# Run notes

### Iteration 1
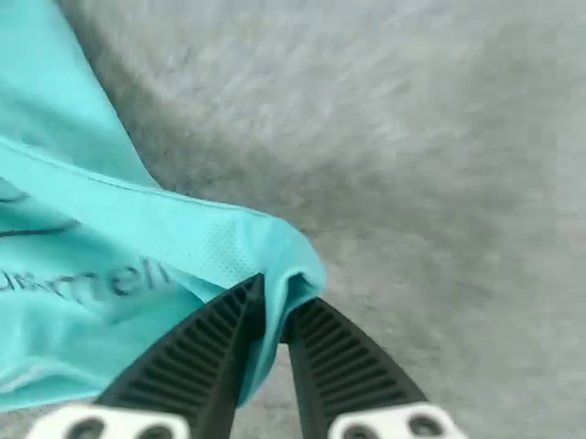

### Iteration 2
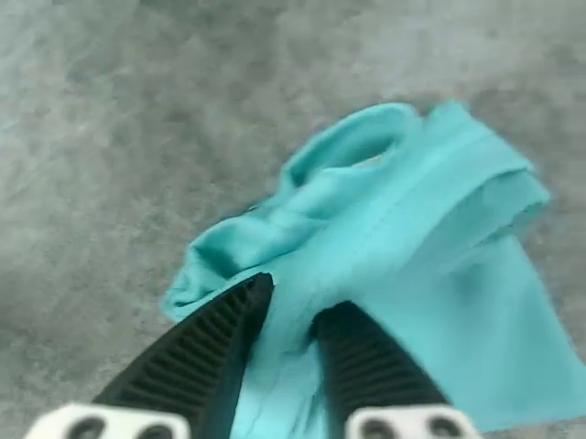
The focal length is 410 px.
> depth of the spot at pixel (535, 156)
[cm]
16.1
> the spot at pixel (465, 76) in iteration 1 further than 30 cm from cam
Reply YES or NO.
NO.
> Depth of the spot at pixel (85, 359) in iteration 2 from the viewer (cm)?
19.7
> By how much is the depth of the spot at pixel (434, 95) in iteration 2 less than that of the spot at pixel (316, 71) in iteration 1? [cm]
5.9
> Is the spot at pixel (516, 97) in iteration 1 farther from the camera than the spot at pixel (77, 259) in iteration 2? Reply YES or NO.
YES.
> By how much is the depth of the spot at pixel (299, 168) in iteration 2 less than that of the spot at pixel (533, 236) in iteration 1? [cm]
9.3
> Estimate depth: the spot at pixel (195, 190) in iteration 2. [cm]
16.5
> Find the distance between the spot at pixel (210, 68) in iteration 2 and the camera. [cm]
14.8
